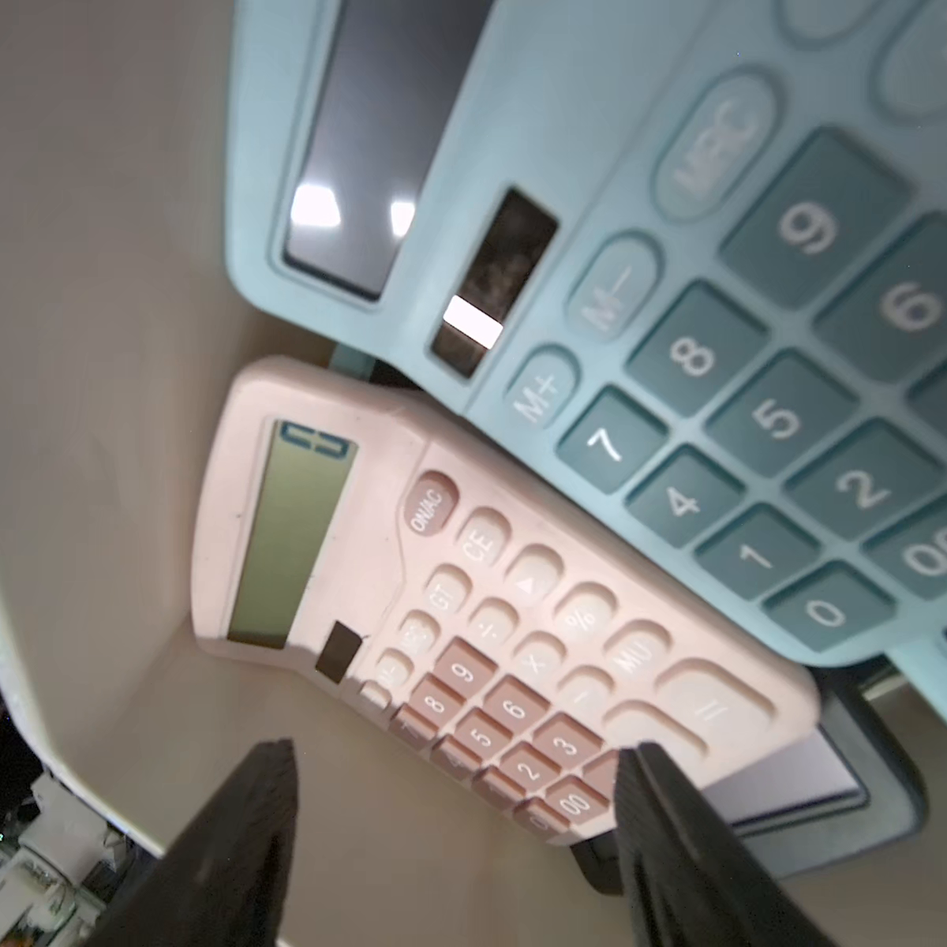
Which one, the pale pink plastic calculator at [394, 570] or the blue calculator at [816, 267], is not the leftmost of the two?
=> the blue calculator
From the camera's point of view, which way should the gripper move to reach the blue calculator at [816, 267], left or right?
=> right
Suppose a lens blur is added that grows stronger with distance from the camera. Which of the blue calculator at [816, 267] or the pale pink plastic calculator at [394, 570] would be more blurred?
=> the pale pink plastic calculator
